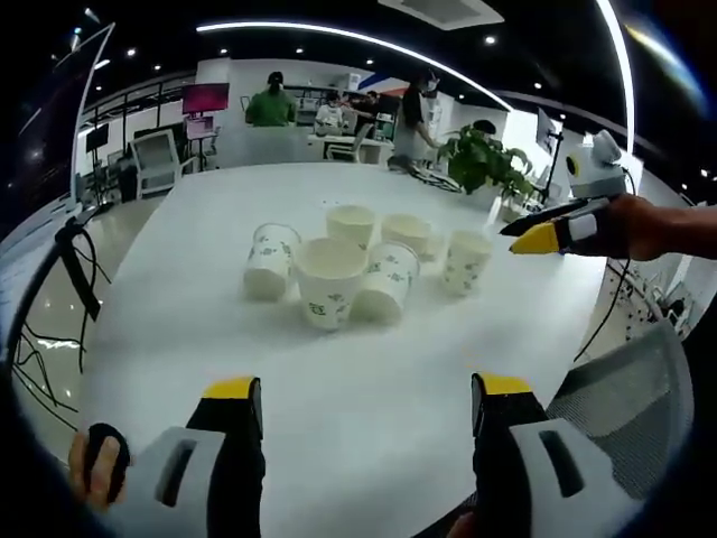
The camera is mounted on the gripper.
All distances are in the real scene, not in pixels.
(1) How far do you reckon pixel <443, 393> is from pixel <361, 452>?
Solution: Approx. 10.1cm
(2) Along the viewing direction, how far away is pixel <443, 393>?
Solution: Approx. 20.3cm
(3) How far from pixel <341, 463> is pixel <165, 308>?
Solution: Approx. 27.7cm
(4) For this image, is pixel <332, 81> less than 830cm away from the camera? True or false?
Solution: True
(5) Guess how far pixel <341, 463> is from the lens.
Solution: Approx. 13.8cm
